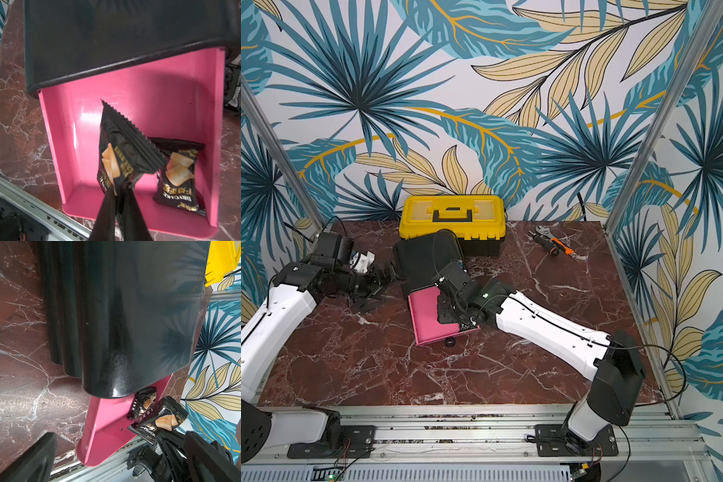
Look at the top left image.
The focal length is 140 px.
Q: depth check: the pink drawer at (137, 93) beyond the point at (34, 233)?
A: Nope.
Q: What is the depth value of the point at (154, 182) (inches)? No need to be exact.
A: 7
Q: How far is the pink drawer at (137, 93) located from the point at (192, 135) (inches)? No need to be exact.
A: 3
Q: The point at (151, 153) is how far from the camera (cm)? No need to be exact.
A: 7
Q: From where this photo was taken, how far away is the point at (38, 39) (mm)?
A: 124
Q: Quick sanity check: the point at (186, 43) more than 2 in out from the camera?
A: Yep.
